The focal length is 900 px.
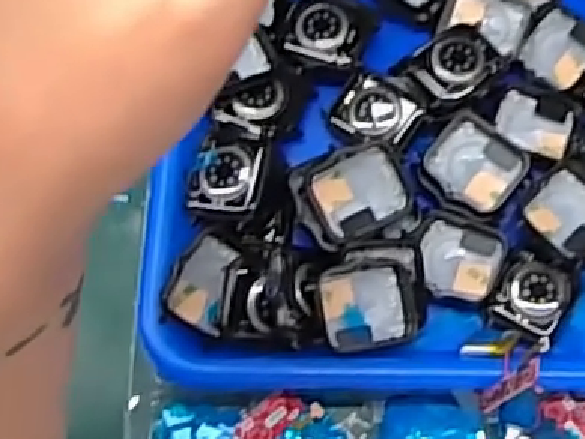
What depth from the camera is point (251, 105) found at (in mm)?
414

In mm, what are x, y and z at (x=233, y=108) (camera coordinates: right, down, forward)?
(-26, -51, 411)

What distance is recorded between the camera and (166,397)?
40.0cm

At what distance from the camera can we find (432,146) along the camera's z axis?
40.6 cm

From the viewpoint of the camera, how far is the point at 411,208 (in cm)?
39.8

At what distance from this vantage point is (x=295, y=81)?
1.412 feet

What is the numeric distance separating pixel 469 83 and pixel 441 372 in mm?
134

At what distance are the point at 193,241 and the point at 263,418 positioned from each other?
0.269 ft

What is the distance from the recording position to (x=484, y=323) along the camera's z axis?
1.296 ft

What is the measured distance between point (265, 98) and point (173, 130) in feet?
0.785

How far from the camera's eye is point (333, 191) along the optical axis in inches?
15.65

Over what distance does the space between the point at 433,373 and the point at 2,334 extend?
0.212m

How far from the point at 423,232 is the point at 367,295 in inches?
1.68

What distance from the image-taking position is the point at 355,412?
39.6 cm

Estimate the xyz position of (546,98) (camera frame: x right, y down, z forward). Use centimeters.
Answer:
(12.2, -5.8, 42.2)

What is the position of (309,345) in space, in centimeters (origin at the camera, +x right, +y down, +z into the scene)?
(0.7, 5.2, 37.2)

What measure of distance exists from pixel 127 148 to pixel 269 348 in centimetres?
22.7

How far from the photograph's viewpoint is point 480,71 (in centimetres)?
41.4
